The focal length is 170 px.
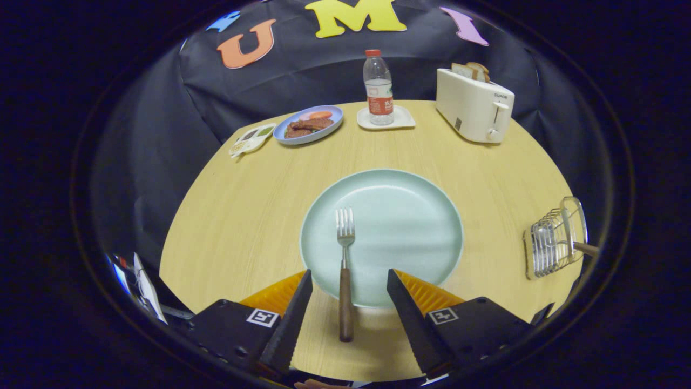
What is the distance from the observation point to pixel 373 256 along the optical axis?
0.203m

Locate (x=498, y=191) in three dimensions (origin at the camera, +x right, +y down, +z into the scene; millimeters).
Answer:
(256, -15, 219)

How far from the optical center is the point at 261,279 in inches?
8.18

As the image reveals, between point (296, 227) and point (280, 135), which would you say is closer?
point (296, 227)

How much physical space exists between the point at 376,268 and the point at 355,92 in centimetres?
69.9

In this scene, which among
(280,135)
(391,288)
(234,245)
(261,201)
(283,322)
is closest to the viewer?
(283,322)

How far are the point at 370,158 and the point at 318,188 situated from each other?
4.76 inches

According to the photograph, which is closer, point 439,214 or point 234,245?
point 439,214

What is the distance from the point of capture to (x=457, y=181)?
0.830 ft

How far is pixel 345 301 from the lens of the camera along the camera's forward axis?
0.472 feet

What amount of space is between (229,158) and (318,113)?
0.346 m

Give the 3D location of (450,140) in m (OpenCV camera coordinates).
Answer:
(0.224, -0.150, 0.322)

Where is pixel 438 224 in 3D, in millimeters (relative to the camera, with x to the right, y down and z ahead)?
(116, 38, 209)

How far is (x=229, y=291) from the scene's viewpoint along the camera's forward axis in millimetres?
196

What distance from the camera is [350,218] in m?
0.242

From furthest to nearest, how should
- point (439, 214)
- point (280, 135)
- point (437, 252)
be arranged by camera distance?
point (280, 135), point (439, 214), point (437, 252)

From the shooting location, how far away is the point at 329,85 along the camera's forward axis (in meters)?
0.549

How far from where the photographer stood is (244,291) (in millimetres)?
195

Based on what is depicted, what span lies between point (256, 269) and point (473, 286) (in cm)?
30.7

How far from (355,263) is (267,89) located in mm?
822

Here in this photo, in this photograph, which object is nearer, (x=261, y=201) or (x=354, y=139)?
(x=261, y=201)

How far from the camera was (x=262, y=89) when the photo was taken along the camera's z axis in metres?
0.543

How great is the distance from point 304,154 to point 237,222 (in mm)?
225
